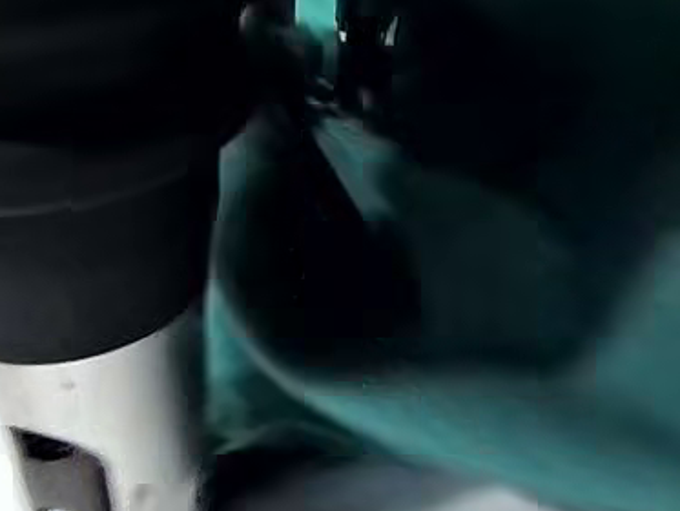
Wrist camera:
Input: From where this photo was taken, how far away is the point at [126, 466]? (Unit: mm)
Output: That's 67 mm.
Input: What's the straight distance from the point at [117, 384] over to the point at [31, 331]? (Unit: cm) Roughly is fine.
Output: Best guess: 1 cm.
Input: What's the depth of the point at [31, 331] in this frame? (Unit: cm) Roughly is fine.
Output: Looks like 5 cm.
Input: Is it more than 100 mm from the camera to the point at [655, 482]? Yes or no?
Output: no
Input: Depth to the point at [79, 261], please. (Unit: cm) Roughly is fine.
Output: Roughly 5 cm.
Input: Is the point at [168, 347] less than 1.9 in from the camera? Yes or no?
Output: no
